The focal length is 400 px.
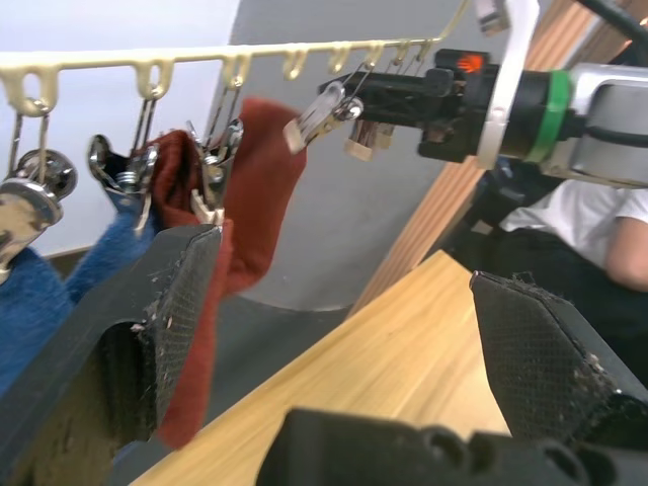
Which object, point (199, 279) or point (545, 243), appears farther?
point (545, 243)

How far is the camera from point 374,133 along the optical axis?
231 millimetres

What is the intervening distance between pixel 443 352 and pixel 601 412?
415mm

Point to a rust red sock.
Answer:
[238, 203]

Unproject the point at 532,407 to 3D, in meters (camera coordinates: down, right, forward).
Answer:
(0.032, 0.043, 0.078)

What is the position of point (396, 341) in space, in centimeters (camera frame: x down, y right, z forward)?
(11.0, 8.9, 45.1)

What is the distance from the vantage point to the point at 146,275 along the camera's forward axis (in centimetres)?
6.9

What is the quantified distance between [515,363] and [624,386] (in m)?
0.025

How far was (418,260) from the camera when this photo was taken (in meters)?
0.643

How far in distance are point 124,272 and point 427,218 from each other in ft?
1.854

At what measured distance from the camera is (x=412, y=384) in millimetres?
400

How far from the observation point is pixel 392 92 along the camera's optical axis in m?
0.204

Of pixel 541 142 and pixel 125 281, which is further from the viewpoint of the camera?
pixel 541 142

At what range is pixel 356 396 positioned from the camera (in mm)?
370

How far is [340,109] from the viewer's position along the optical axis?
20.4 centimetres

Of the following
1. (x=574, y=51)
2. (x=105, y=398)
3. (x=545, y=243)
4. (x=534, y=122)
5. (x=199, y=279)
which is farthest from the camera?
(x=545, y=243)

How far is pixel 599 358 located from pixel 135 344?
76mm

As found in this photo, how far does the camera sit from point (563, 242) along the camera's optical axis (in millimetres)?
933
